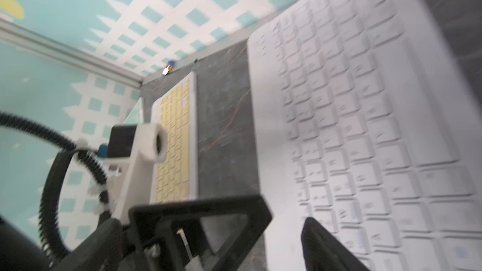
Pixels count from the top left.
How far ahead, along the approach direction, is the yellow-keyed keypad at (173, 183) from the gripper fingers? 0.190 meters.
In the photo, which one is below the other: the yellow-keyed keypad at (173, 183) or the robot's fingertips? The robot's fingertips.
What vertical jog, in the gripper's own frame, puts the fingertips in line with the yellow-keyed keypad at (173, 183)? Down: 0.149 meters.
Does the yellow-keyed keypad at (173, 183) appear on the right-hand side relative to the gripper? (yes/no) No.
